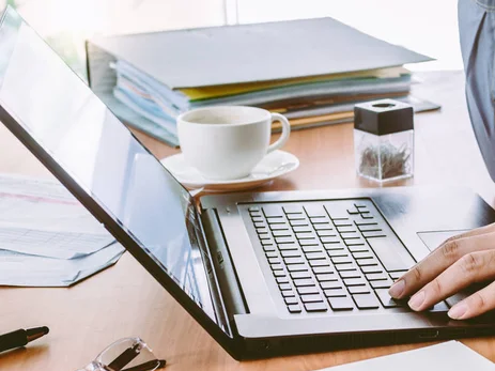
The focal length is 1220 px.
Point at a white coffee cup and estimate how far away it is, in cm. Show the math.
Position in the image: (228, 139)
Opposite edges: (180, 143), (289, 133)
Size in the image = √((289 − 180)² + (143 − 133)²) = 109 px
Actual size ≈ 11.4 cm
Depth = focal length × actual size ÷ size in the image = 1220 × 11.4 ÷ 109 = 127.6 cm
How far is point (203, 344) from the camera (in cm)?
94.4
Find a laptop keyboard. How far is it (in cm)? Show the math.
Position in the image: (330, 253)
Opposite edges: (256, 230), (399, 277)
Size in the image = √((399 − 256)² + (277 − 230)²) = 151 px
Actual size ≈ 13.0 cm
Depth = focal length × actual size ÷ size in the image = 1220 × 13.0 ÷ 151 = 105.0 cm
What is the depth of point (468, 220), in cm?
113.5
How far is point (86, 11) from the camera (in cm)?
180.7
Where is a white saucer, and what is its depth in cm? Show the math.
Position in the image: (247, 182)
Opposite edges: (173, 175), (297, 167)
Size in the image = √((297 − 173)² + (175 − 167)²) = 124 px
Actual size ≈ 13.4 cm
Depth = focal length × actual size ÷ size in the image = 1220 × 13.4 ÷ 124 = 131.8 cm
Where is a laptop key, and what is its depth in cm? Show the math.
Position in the image: (391, 253)
Opposite edges: (368, 240), (411, 266)
Size in the image = √((411 − 368)² + (266 − 240)²) = 50 px
Actual size ≈ 4.4 cm
Depth = focal length × actual size ÷ size in the image = 1220 × 4.4 ÷ 50 = 107.4 cm
